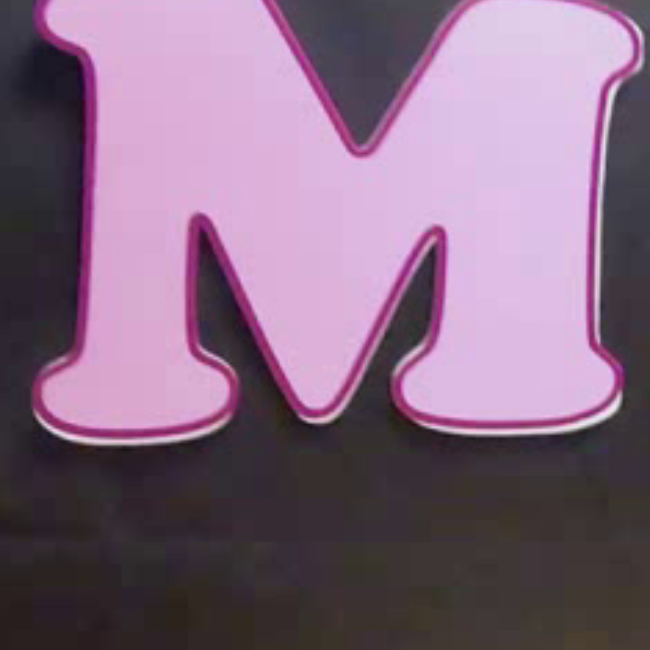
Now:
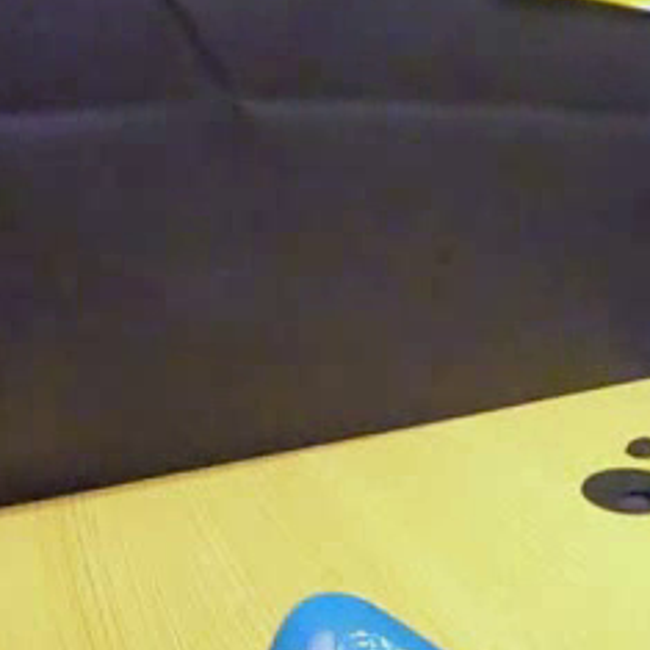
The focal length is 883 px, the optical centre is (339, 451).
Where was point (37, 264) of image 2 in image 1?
[466, 624]
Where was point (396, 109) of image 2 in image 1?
out of view
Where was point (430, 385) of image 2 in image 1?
out of view
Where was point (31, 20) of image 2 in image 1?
[498, 475]
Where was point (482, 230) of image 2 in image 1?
out of view
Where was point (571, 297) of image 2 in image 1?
out of view
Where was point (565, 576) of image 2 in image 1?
out of view
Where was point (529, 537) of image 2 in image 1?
out of view
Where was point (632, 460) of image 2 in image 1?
out of view
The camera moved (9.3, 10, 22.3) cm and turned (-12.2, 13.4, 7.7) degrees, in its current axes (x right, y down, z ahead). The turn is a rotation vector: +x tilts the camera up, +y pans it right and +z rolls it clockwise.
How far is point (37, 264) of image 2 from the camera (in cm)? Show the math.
Same point in image 1: (466, 624)
Lens distortion: too large to triangulate
Depth by eye ≈ 38.0 cm
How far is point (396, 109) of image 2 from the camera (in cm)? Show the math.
Same point in image 1: out of view, so can't triangulate
Depth by eye ≈ 40.2 cm
